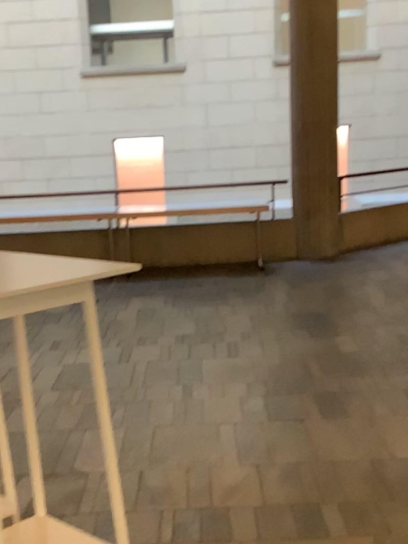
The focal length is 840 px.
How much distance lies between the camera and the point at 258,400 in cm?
491

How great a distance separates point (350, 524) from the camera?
3320 mm

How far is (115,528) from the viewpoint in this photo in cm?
248

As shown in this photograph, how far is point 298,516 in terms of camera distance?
11.2 feet

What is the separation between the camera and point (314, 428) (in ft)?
14.5
